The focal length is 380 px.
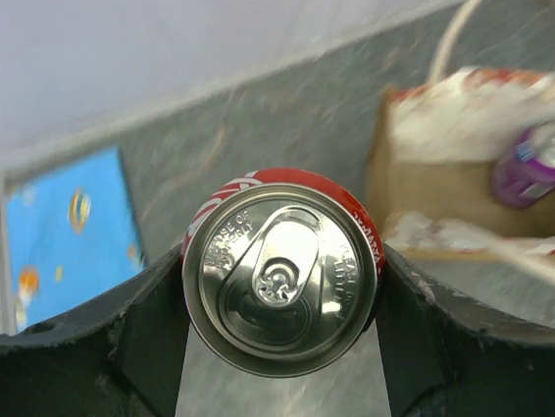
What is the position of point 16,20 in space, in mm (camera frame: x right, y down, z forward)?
(-275, -199, 403)

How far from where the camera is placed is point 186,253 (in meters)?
0.109

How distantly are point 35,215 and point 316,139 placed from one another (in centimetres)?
40.9

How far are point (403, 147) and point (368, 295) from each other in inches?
14.10

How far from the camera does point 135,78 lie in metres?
0.522

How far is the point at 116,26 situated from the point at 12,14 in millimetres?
99

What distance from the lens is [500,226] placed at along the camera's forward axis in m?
0.444

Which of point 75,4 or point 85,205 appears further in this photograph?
point 85,205

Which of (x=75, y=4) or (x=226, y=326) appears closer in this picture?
(x=226, y=326)

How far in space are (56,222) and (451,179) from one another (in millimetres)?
533

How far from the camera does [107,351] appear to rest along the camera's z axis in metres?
0.073

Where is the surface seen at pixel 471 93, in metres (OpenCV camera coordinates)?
(0.197, -0.117, 0.378)

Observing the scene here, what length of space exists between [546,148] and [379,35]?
307mm

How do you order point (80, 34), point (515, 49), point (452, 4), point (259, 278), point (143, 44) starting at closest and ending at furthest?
point (259, 278) → point (80, 34) → point (143, 44) → point (515, 49) → point (452, 4)

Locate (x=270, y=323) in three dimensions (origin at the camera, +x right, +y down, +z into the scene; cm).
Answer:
(-0.2, 3.1, 10.6)

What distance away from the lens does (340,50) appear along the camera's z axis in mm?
566

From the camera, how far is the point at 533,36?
0.520 metres

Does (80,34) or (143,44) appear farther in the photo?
(143,44)

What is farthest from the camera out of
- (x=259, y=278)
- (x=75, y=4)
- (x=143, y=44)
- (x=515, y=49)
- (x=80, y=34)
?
(x=515, y=49)

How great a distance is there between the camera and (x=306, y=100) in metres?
0.548

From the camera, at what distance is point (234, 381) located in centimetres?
44.5

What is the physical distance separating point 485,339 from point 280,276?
55 mm

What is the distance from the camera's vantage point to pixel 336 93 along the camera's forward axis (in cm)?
54.4
